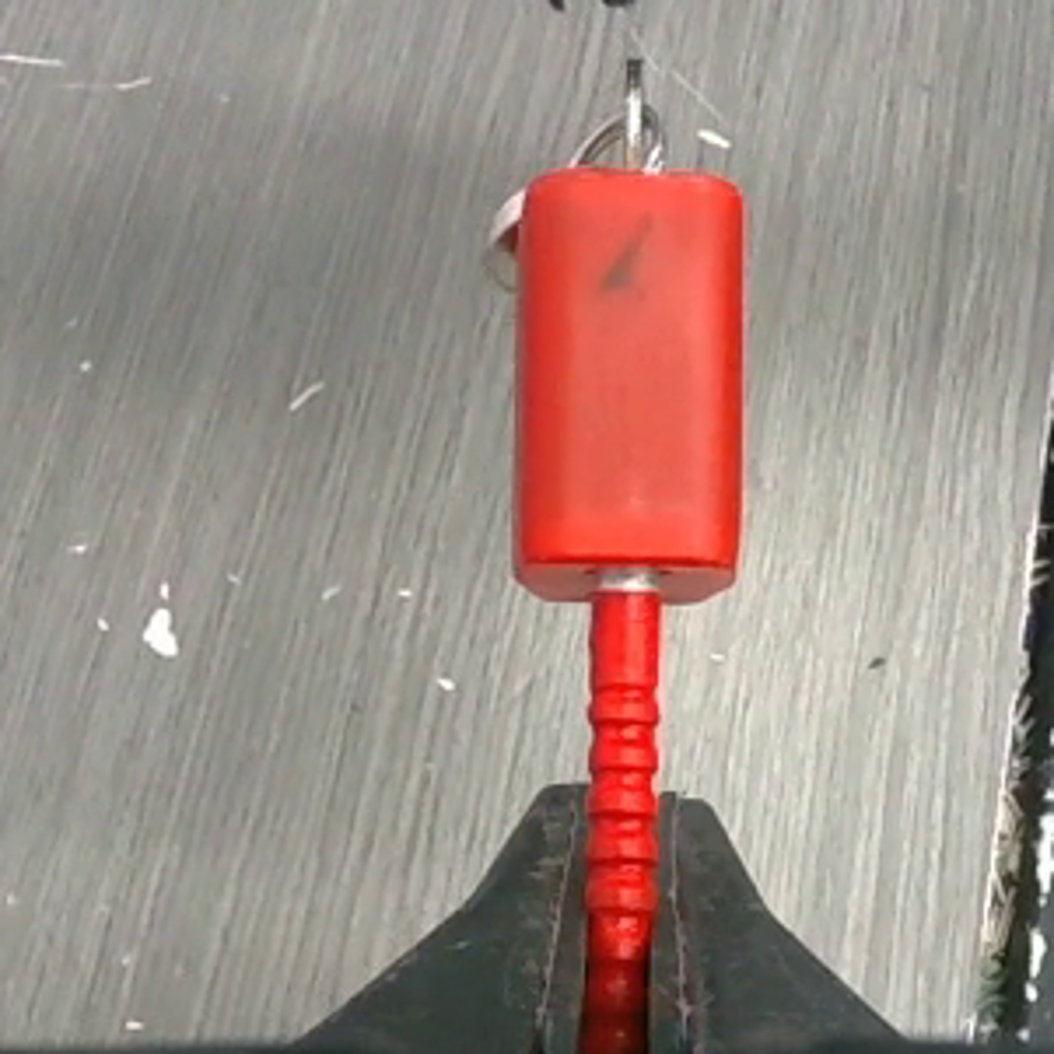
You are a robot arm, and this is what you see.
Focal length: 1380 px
From the image, the width of the red cylinder lock is estimated at 1.7 cm.
The camera is separated from the red cylinder lock by 10.3 cm.
End to end, the red cylinder lock spans about 3.0 cm.
